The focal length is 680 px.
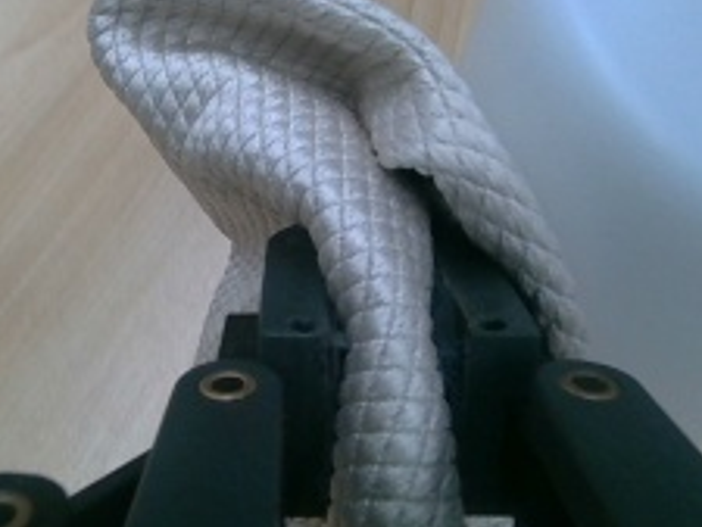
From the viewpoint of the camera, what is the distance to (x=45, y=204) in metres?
0.184

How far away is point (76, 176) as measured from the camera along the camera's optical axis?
0.620ft

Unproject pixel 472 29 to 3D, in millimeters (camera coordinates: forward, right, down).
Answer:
(229, 41, -79)

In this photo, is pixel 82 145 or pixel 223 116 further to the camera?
pixel 82 145

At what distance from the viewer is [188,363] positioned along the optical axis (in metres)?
0.172

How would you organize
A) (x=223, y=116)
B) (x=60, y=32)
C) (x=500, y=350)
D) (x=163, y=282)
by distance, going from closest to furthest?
(x=500, y=350) < (x=223, y=116) < (x=163, y=282) < (x=60, y=32)

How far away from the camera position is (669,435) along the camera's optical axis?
0.066m

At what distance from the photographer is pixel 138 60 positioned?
0.101 meters

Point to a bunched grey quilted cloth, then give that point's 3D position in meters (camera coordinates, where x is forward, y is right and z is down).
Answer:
(341,179), at (0.090, -0.001, -0.011)

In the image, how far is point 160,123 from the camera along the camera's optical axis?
0.328 feet

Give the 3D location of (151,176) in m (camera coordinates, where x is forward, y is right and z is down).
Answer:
(0.192, -0.058, -0.025)

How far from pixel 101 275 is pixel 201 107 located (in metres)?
0.095

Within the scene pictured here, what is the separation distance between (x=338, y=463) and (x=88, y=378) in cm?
11.0

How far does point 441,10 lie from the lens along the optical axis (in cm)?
23.1

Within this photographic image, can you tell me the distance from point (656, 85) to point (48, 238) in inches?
6.28

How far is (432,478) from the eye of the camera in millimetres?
77

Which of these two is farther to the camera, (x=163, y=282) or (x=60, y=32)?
(x=60, y=32)
